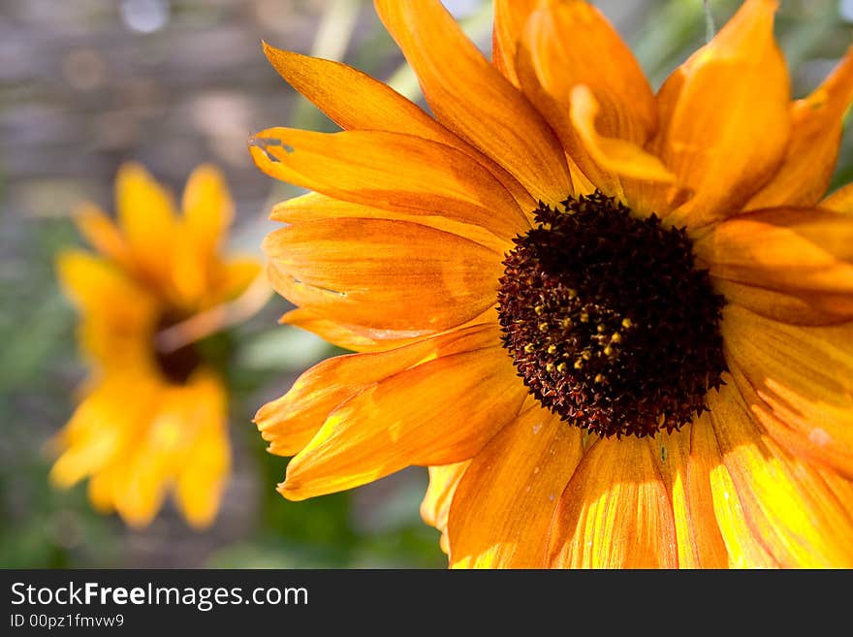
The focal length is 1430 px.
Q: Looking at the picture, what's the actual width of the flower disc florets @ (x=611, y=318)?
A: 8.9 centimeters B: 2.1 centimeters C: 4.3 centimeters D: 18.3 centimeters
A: C
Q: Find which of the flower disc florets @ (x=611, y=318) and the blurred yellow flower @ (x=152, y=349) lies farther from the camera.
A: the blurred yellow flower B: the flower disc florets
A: A
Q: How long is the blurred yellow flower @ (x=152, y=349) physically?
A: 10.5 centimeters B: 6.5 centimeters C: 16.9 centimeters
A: A
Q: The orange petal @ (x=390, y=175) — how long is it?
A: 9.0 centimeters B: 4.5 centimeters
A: B
